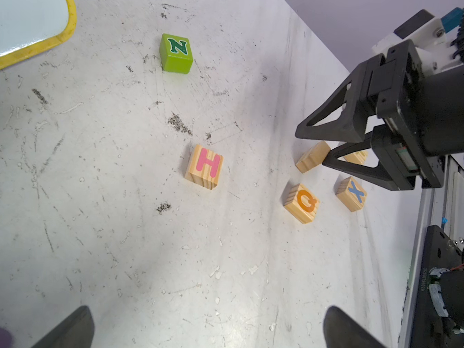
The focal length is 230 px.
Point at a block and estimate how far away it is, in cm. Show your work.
Location: (177, 59)
Endpoints: (159, 51), (192, 56)
Apparent size = sqrt((192 - 159)^2 + (56 - 51)^2) = 33 px
Physical size: about 3.4 cm
Distance from the camera = focal length * physical size / apparent size = 230 * 3.4 / 33 = 23.7 cm
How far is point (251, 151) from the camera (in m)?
0.261
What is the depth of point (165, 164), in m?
0.213
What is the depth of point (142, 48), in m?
0.245
